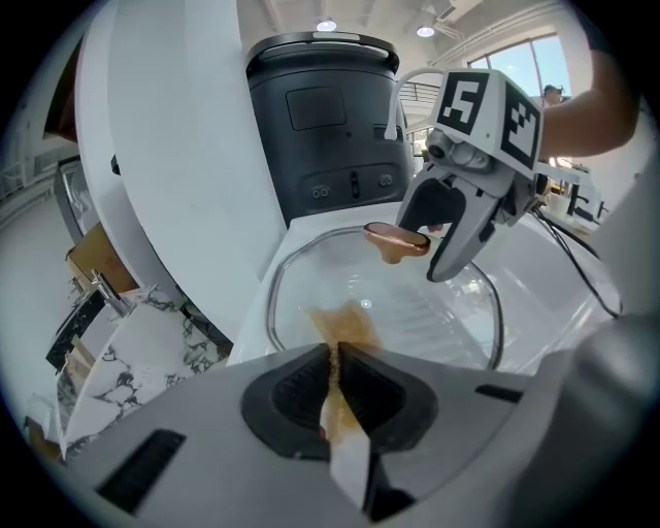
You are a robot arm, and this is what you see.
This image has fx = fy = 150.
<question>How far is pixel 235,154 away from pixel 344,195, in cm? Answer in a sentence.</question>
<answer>A straight line from pixel 235,154 to pixel 344,195 would be 34.8 cm long.</answer>
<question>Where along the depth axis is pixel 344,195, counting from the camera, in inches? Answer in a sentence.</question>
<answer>The distance between the lens and pixel 344,195 is 19.2 in.</answer>
